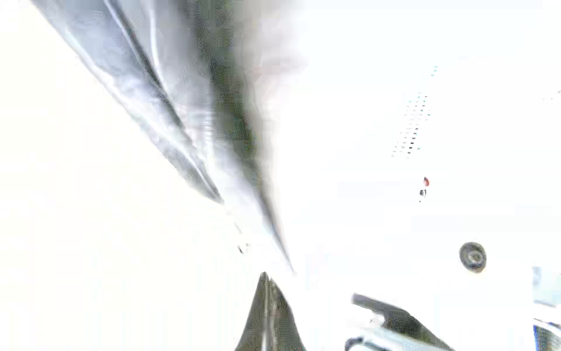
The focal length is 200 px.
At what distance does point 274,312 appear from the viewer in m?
0.068
